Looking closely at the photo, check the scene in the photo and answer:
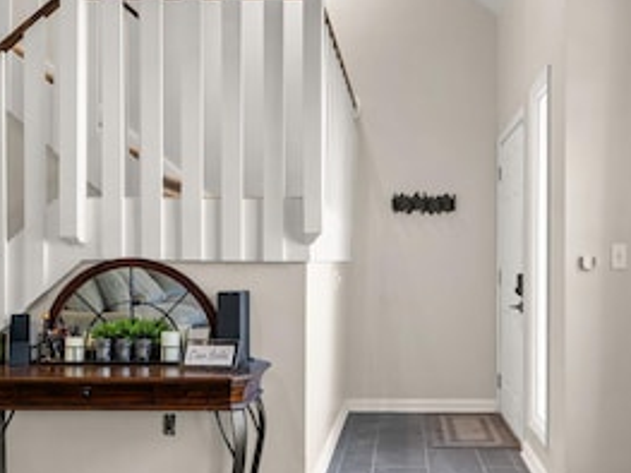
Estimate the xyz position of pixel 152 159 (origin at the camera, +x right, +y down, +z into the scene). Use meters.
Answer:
(-0.70, -0.33, 3.94)

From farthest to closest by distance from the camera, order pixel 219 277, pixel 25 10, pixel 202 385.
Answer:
1. pixel 25 10
2. pixel 219 277
3. pixel 202 385

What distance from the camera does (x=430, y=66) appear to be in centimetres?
646

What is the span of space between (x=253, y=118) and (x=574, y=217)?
2759 millimetres

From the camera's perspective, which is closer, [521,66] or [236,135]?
[236,135]

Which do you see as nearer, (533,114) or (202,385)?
(202,385)

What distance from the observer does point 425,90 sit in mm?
6453

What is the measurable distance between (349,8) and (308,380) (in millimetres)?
3508

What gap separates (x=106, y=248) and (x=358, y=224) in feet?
9.03

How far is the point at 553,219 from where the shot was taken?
4.03 meters

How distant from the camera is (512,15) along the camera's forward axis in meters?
5.70

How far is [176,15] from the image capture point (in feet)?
13.1

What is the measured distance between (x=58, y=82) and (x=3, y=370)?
126 cm

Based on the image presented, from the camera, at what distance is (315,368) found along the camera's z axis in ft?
13.6

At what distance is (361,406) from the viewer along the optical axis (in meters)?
6.35

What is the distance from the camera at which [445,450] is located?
4995 mm

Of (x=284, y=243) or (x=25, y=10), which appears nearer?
(x=284, y=243)

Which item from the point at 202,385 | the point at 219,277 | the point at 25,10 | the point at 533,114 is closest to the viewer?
the point at 202,385

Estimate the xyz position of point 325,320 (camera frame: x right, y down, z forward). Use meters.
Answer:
(0.06, 0.46, 4.69)

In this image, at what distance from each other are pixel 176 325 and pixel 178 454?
572mm

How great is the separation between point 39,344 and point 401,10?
12.7 ft

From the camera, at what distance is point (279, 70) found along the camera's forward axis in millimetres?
3918

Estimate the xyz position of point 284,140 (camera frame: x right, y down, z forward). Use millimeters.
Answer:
(-127, -413, 3891)
